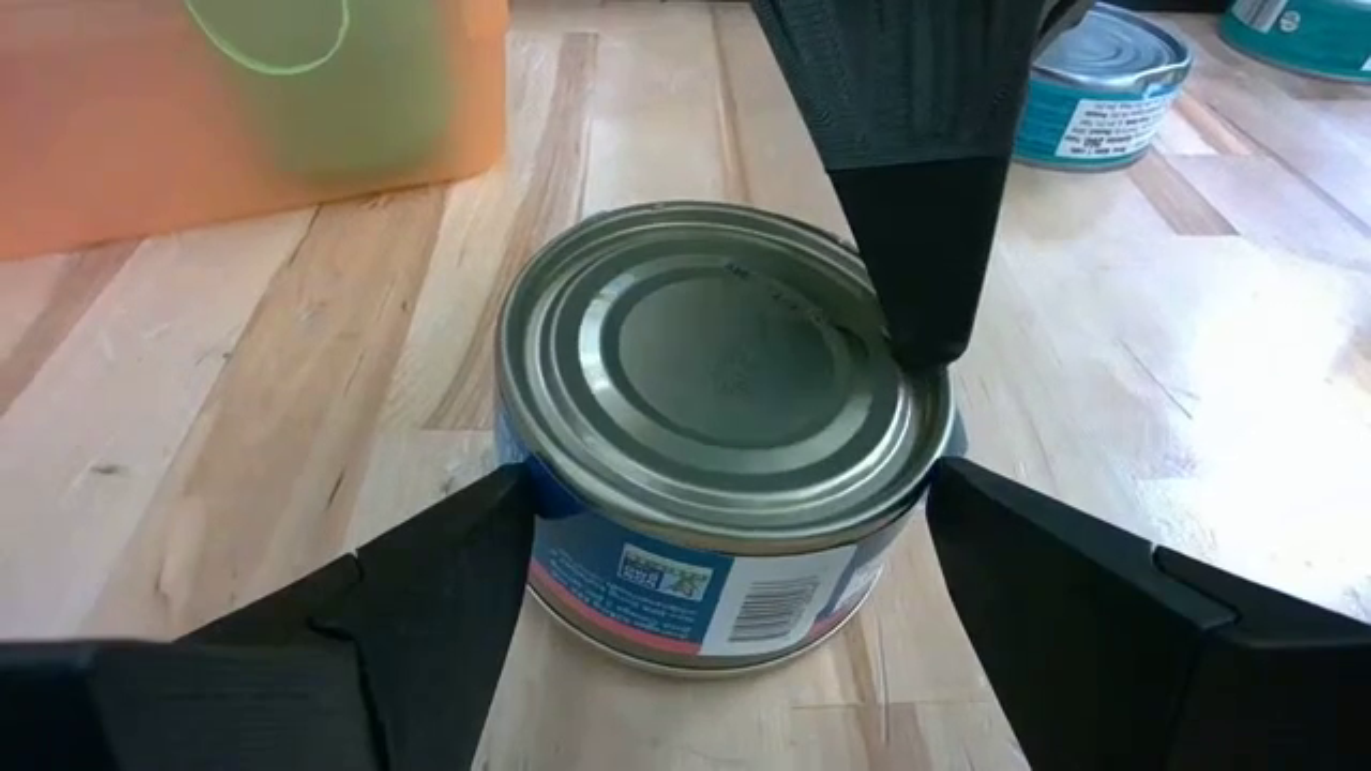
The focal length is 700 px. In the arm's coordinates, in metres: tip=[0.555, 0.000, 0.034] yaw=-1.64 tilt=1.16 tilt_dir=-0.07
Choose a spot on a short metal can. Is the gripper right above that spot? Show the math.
Short metal can: at (707, 367)
Where the gripper would land: (749, 499)
Offset right in the image ≈ -0.006 m
Offset up in the image ≈ 0.019 m
Image right, in the arm's axes = (cos(yaw), sin(yaw)) = (cos(-1.64), sin(-1.64)) = (-0.069, -0.998)
Image up, in the arm's axes = (-sin(yaw), cos(yaw)) = (0.998, -0.069)
Move = offset right × image right + offset up × image up = -0.006 × (-0.069, -0.998) + 0.019 × (0.998, -0.069) = (0.019, 0.005) m
Goal = tip + move = (0.555, 0.000) + (0.019, 0.005) = (0.574, 0.005) m
Length of the move = √(0.019² + 0.005²) = 0.01965 m
Lined up (within 0.02 m)? 0.01965 < 0.02, so yes
